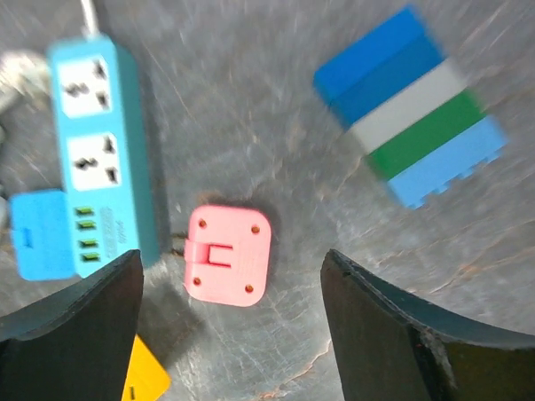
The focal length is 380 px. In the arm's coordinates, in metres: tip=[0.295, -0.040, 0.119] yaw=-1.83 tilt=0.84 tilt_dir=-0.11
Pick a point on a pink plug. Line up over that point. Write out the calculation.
Pink plug: pixel (225, 253)
Going straight down, the gripper lands at: (259, 229)
Gap right in the picture ≈ -0.023 m
Gap up in the picture ≈ -0.015 m
Picture right, in the arm's axes = (cos(yaw), sin(yaw)) = (cos(-1.83), sin(-1.83)) = (-0.256, -0.967)
Picture up, in the arm's axes = (-sin(yaw), cos(yaw)) = (0.967, -0.256)
Move = gap right · picture right + gap up · picture up = -0.023 · (-0.256, -0.967) + (-0.015) · (0.967, -0.256) = (-0.009, 0.026) m
New position = tip + move = (0.295, -0.040) + (-0.009, 0.026) = (0.286, -0.014) m
Length of the move = √((-0.009)² + 0.026²) = 0.028 m
Already lined up (within 0.02 m)? 0.028 ≥ 0.02, so no
